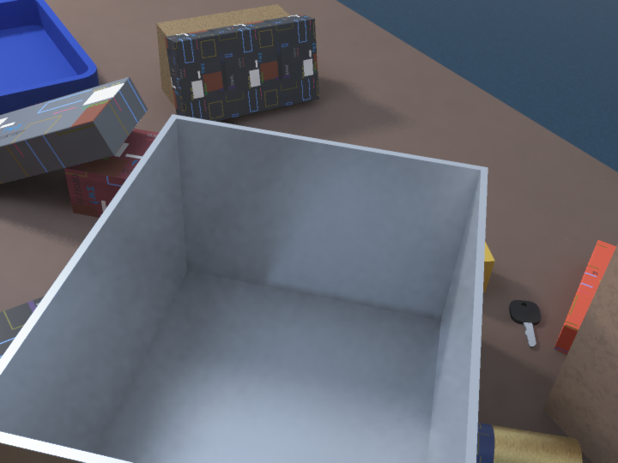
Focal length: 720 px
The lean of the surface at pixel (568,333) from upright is 1 degree.
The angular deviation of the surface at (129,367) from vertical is 0 degrees.
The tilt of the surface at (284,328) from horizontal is 0 degrees.
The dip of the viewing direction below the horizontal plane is 41 degrees.
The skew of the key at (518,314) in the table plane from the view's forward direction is 2 degrees.
